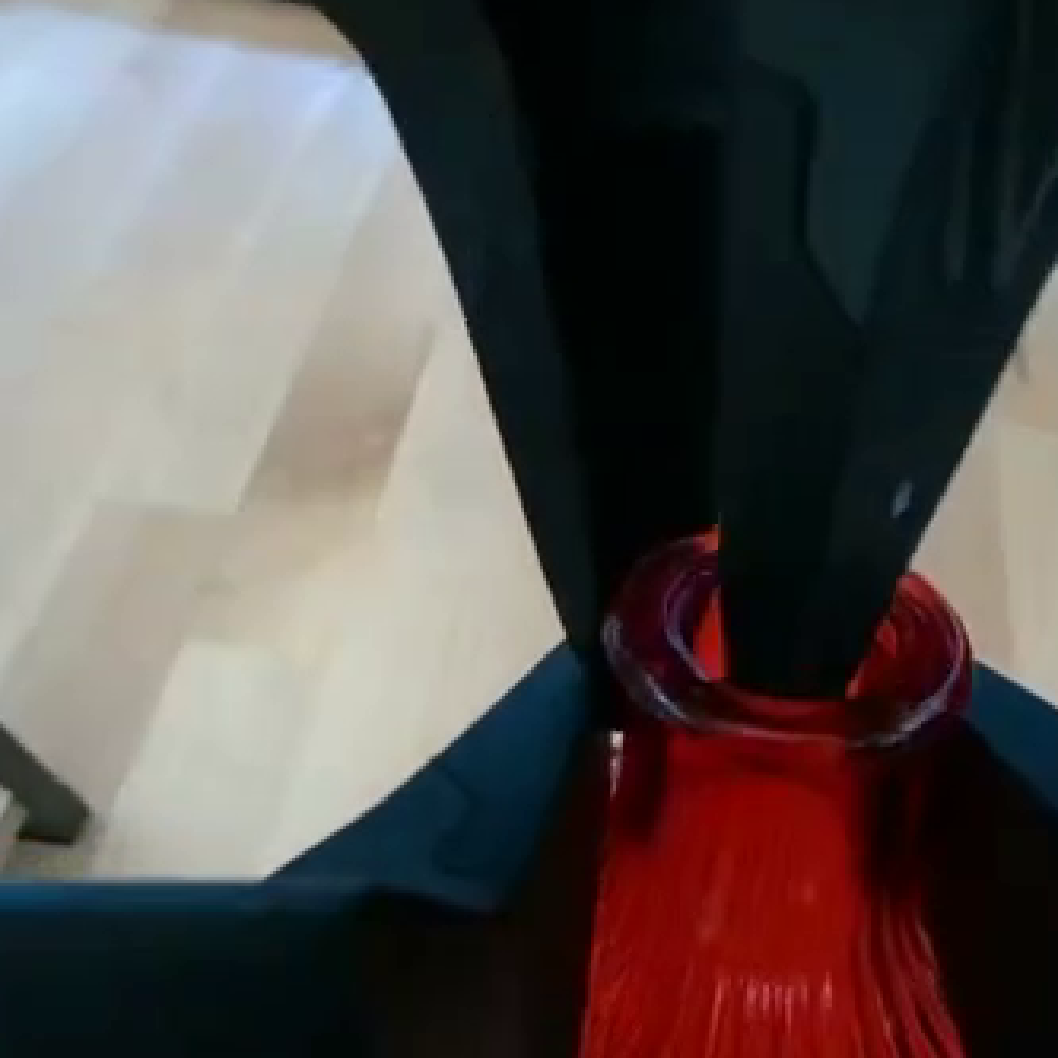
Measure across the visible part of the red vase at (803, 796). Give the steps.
Physical size ≈ 2.5 cm
Endpoints: (612, 793), (923, 798)
Size in pixels = √((923 − 612)² + (798 − 793)²) = 311 px
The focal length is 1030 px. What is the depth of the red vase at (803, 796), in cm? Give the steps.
Depth = focal length × physical size / size in pixels = 1030 × 2.5 / 311 = 8.3 cm
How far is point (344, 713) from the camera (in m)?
0.314
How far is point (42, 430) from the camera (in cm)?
34.9
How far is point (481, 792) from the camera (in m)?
0.069
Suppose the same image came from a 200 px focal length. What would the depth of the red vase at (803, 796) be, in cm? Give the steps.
Depth = focal length × physical size / size in pixels = 200 × 2.5 / 311 = 1.6 cm
